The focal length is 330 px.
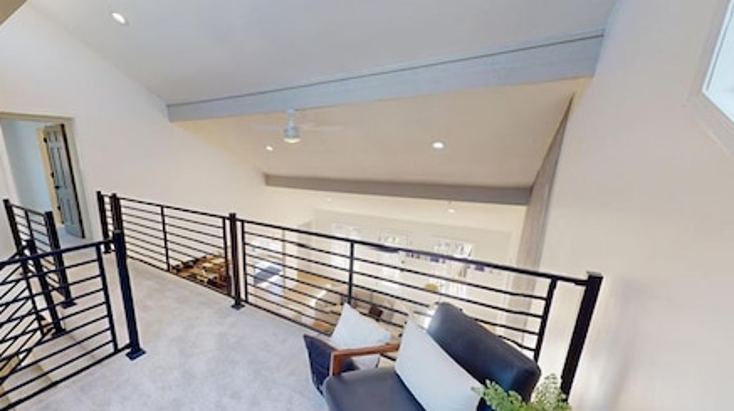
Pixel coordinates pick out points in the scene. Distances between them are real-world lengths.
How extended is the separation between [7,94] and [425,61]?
434 centimetres

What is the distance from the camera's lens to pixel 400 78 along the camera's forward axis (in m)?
3.15

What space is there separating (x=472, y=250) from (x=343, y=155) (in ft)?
14.4

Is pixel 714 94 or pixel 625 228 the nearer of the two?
pixel 714 94

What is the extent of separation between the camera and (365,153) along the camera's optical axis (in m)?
4.84

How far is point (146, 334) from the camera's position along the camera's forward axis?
2.24 metres

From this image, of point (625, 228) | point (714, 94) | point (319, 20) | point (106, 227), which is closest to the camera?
point (714, 94)

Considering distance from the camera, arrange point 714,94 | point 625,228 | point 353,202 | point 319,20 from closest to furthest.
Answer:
1. point 714,94
2. point 625,228
3. point 319,20
4. point 353,202

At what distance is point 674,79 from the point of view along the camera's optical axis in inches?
58.3

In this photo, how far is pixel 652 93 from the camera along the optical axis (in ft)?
5.41

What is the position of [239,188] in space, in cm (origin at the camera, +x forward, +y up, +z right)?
(627, 32, -271)

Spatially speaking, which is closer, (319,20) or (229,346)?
(229,346)

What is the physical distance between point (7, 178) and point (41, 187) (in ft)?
7.92

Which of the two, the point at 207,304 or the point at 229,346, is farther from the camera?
the point at 207,304

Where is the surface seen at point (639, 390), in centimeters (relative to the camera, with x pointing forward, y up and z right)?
(139, -68, 93)

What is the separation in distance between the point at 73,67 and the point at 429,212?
6.44 meters

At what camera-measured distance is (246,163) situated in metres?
6.31

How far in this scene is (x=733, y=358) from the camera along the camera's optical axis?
3.26ft

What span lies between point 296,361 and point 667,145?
2150 millimetres

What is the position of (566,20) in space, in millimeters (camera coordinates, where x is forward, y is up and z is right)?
(2476, 1161, 1186)

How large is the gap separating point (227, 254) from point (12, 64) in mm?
3237

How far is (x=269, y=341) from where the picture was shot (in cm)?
236

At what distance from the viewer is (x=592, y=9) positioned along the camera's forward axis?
239 cm
